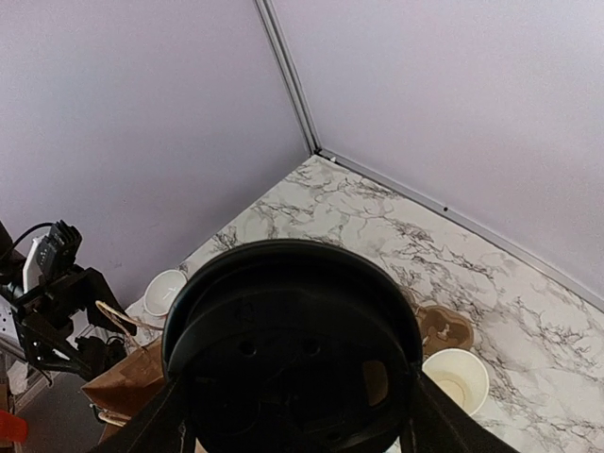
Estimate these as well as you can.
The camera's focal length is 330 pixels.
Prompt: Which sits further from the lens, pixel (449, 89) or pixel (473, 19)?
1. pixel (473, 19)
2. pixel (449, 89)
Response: 2

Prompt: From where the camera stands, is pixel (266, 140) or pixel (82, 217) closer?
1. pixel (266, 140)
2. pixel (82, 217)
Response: 2

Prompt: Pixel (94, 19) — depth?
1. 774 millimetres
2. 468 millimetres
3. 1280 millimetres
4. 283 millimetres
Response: 2

